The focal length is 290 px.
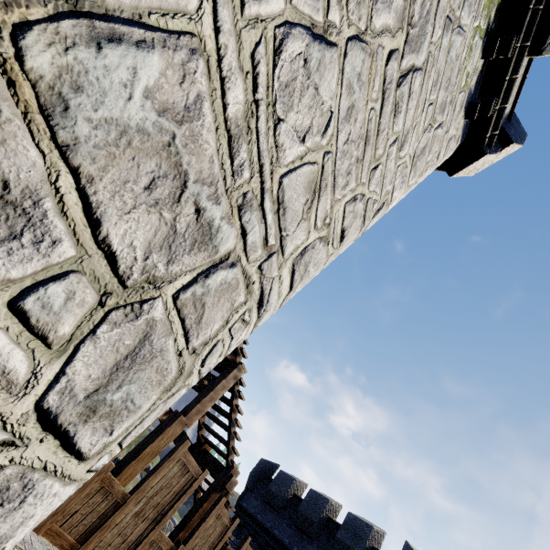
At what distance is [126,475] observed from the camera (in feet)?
18.7

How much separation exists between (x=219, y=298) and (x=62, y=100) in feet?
4.37

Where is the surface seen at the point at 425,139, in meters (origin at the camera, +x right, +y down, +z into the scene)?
(2.30, -2.08, 4.49)

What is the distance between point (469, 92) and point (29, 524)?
8089mm

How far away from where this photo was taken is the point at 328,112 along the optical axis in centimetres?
232

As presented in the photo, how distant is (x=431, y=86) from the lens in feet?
12.9

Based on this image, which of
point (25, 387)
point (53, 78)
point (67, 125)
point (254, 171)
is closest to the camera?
point (53, 78)

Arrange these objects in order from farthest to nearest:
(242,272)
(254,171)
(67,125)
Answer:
(242,272) → (254,171) → (67,125)

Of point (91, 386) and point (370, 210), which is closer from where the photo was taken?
point (91, 386)

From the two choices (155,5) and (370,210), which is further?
(370,210)

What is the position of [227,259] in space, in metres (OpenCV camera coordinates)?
(-0.32, -0.11, 1.99)

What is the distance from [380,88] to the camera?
2.84 metres

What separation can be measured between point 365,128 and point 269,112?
146cm

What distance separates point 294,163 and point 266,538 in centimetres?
1958

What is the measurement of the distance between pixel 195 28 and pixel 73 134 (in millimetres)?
734

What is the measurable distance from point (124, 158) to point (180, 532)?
8.64 metres

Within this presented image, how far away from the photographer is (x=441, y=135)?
5149 millimetres

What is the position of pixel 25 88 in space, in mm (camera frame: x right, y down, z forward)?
(-822, -615, 963)

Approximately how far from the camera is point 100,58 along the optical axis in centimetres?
109

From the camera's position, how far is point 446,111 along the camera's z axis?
4.85 meters

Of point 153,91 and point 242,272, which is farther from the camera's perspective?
point 242,272

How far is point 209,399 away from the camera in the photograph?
6.96 m

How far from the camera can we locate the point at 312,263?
2.98 m
